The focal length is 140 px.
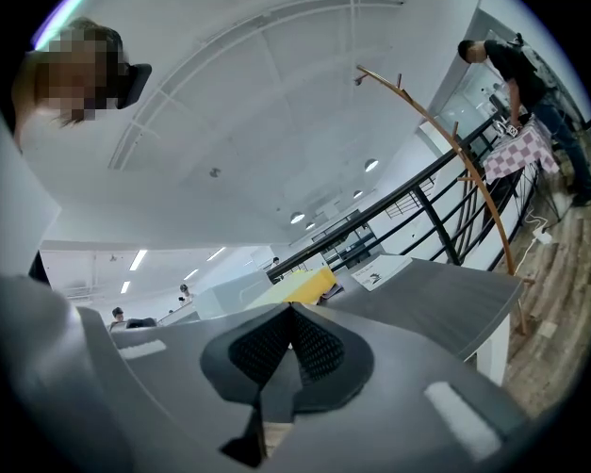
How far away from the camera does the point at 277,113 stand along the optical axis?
2233mm

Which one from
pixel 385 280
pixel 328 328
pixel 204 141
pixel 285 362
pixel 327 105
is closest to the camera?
pixel 328 328

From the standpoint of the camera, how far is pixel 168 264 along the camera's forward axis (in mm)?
3631

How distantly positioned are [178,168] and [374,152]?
18.464 ft

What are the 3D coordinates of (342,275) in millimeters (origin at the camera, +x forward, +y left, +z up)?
(809, -279, -233)

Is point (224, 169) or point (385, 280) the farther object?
point (224, 169)

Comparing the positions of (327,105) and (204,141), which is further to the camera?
(327,105)

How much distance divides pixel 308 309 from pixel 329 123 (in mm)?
4024

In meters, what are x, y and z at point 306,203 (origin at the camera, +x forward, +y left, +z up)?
(5.459, -0.441, 1.270)

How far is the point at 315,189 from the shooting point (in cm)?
500.4

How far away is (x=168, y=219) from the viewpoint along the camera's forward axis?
1.922m

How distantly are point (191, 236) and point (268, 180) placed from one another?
234.9cm

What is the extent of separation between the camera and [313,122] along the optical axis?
2.725 meters

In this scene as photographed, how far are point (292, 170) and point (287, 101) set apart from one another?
1816mm

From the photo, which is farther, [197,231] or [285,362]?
[197,231]

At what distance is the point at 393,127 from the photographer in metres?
3.102

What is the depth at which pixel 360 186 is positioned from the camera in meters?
5.606

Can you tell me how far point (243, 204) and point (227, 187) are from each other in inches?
33.48

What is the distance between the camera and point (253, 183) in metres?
3.485

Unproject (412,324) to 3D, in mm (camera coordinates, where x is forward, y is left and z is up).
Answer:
(191, -210, -159)

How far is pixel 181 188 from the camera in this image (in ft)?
7.778

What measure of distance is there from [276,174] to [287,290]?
3901 mm

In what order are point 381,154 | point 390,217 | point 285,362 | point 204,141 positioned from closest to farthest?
point 285,362
point 204,141
point 381,154
point 390,217
